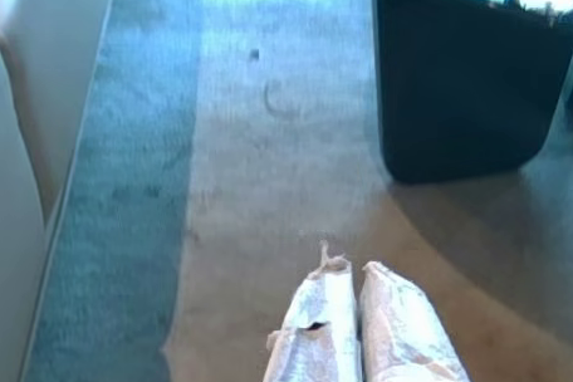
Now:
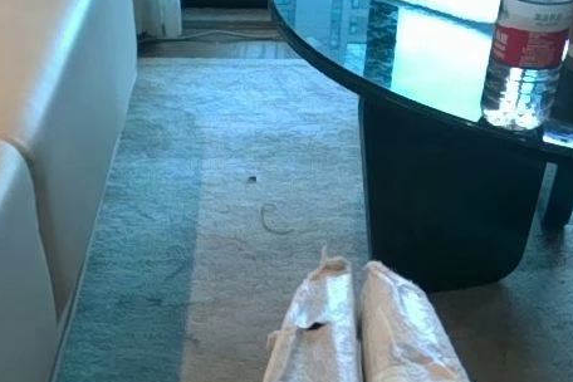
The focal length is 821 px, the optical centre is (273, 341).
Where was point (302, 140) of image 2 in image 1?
[308, 9]
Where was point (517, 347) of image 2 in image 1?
[534, 243]
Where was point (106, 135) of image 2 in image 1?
[92, 12]
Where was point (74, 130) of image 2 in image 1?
[55, 7]
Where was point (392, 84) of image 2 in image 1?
out of view
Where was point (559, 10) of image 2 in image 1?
out of view
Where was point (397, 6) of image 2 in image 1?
out of view
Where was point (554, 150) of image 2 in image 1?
out of view
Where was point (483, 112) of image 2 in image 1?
out of view
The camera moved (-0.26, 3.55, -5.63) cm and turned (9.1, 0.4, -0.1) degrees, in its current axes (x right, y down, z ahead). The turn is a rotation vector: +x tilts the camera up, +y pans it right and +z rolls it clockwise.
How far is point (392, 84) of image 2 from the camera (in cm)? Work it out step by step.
Match in image 1: out of view, so can't triangulate
Depth: about 83.6 cm
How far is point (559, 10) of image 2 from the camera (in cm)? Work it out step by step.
Match in image 1: out of view, so can't triangulate
Depth: about 69.7 cm
